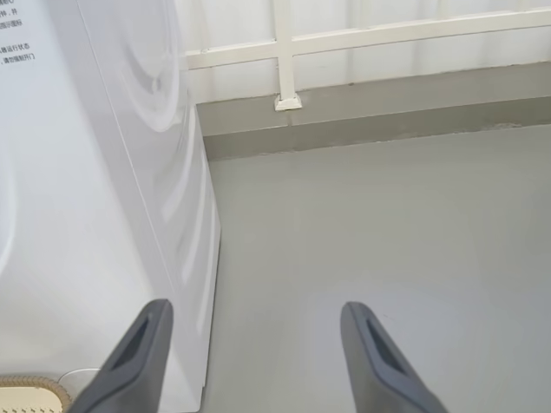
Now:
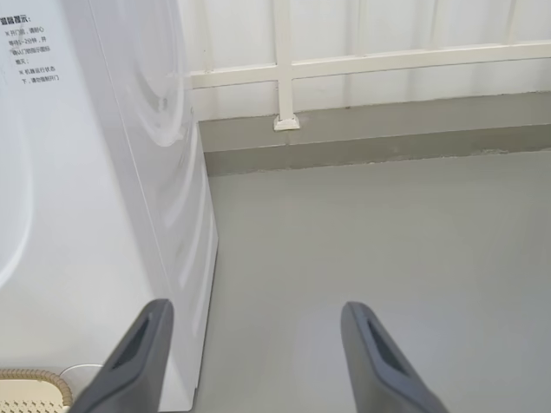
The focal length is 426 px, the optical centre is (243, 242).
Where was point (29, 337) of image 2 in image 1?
[24, 342]
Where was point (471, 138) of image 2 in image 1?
[482, 112]
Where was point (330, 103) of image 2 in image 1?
[332, 80]
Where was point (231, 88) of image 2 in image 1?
[229, 68]
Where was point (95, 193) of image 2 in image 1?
[83, 187]
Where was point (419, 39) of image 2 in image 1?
[426, 9]
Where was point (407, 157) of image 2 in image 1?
[415, 134]
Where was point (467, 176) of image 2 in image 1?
[479, 152]
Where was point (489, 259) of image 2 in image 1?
[507, 240]
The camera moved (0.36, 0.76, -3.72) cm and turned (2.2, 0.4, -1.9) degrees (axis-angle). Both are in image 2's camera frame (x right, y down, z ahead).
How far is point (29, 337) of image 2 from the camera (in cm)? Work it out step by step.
Same point in image 1: (24, 342)
Lens distortion: small
Without the rotation = (24, 342) rotated by (-2.2, -0.4, 1.9) degrees = (15, 352)
Shift in y = 352 - 337 = 15 px
Pixels from centre = 352 - 242 = 110 px
Depth = (focal length × move down - pixels from centre × move ahead) / shift = (426 × 0.76 - 110 × (-3.72)) / 15 = (323.76 - (-409.2)) / 15 = 732.96 / 15 = 48.9 cm
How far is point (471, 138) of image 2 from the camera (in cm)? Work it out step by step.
Same point in image 1: (482, 112)
Lens distortion: small
Without the rotation = (482, 112) rotated by (-2.2, -0.4, 1.9) degrees = (479, 138)
Shift in x = 479 - 471 = 8 px, too small to triangulate
Depth by eye ≈ 114.4 cm
